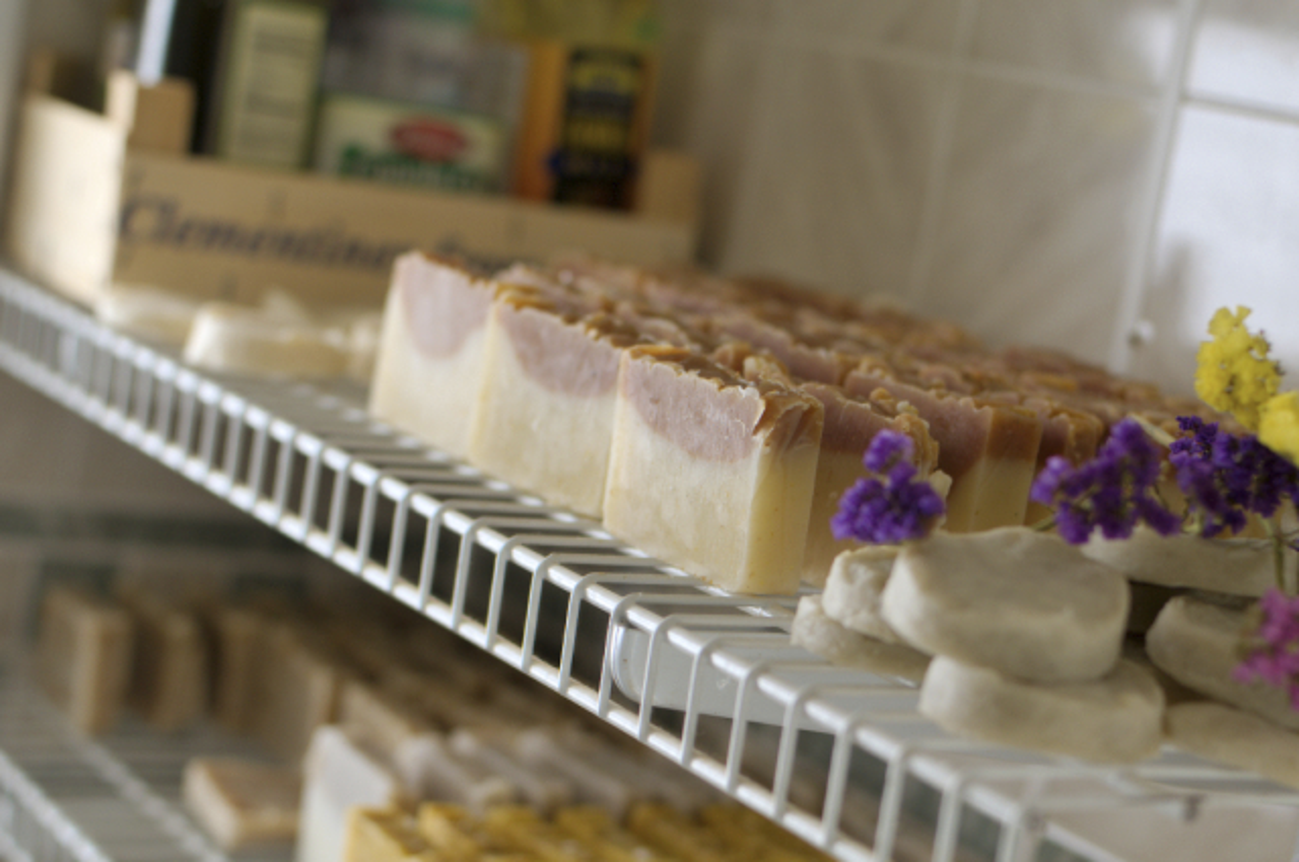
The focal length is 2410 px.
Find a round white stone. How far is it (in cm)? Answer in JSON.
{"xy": [1009, 603], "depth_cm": 62.8}
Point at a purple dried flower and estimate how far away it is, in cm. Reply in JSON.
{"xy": [1107, 489], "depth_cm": 63.1}
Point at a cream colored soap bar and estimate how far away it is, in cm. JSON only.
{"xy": [713, 469], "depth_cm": 74.6}
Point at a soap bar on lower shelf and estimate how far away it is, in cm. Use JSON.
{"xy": [84, 656], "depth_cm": 116.4}
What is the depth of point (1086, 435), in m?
0.75
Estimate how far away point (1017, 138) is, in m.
1.04
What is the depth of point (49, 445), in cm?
123.6
